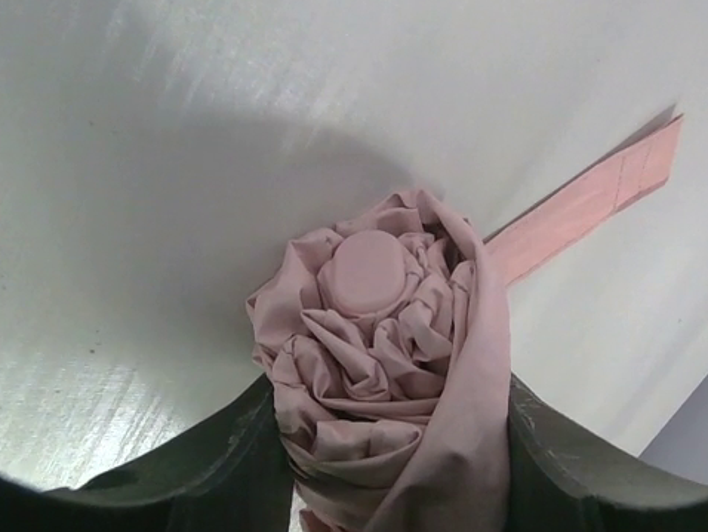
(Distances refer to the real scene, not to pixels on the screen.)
point (365, 458) / point (305, 420) distance ... 1.3 cm
estimated 3D distance, point (191, 159) to point (196, 457) ... 5.1 cm
point (665, 243) to point (40, 488) straight line ... 28.7 cm
point (40, 488) distance from lens ... 12.6 cm
